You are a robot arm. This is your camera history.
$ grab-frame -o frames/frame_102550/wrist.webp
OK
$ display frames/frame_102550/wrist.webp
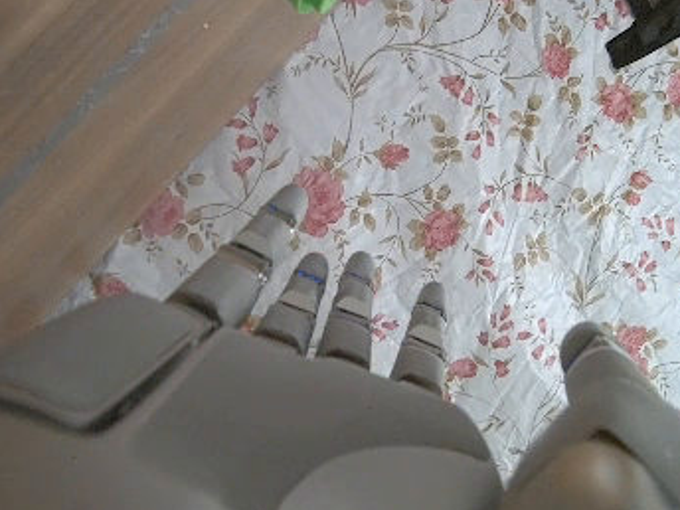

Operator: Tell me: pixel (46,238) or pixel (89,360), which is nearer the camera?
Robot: Pixel (89,360)
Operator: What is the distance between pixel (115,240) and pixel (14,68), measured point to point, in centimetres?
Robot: 33.0 cm
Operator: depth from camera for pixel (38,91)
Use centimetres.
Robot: 27.5 cm
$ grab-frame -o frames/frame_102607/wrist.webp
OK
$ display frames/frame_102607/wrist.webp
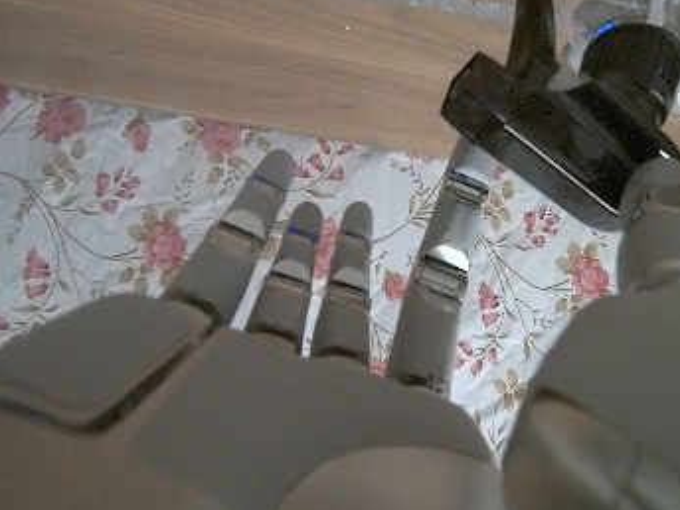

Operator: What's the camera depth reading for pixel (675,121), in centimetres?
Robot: 44.4 cm
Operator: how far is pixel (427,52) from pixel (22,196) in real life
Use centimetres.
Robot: 52.6 cm
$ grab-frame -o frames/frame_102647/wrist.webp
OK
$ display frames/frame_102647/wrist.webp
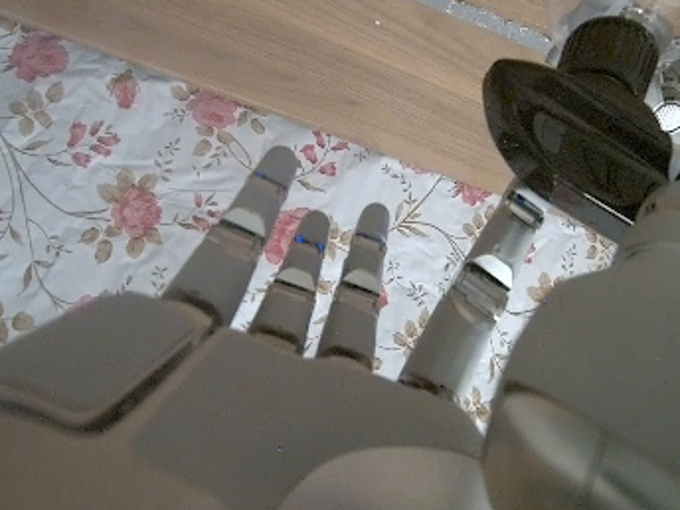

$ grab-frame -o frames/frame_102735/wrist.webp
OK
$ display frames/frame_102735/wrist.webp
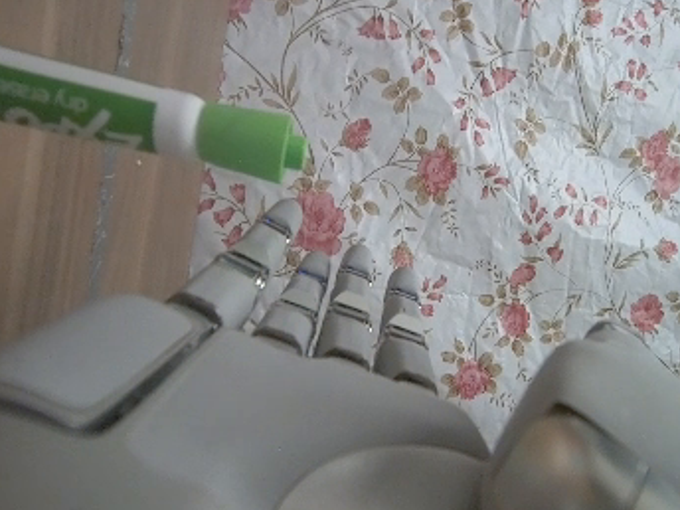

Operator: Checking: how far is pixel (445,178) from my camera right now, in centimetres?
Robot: 59.4 cm
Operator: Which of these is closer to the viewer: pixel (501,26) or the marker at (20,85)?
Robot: The marker at (20,85)
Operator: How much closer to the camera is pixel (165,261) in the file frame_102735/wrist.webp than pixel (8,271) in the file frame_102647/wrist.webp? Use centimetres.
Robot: 8.0 cm
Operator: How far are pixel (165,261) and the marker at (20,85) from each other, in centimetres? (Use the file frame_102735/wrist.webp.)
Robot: 34.9 cm
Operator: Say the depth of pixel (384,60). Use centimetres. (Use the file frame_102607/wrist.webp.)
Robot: 43.4 cm
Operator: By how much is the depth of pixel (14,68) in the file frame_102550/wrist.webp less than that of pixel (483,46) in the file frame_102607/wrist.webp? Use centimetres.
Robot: 14.4 cm
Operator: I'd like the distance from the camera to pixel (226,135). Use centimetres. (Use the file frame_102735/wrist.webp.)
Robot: 12.0 cm
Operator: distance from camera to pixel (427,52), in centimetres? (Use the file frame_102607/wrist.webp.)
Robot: 41.4 cm
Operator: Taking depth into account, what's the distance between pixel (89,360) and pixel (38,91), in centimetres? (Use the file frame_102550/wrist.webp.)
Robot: 27.0 cm
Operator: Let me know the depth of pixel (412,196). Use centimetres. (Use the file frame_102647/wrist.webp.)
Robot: 61.7 cm
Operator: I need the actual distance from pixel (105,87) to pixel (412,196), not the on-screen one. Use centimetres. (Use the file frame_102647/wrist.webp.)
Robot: 40.9 cm
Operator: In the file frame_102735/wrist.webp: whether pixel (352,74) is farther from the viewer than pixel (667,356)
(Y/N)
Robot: N
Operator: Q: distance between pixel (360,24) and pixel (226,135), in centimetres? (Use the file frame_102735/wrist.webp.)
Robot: 50.7 cm
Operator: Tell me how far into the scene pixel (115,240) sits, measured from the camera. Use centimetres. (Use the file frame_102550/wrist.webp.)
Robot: 55.5 cm
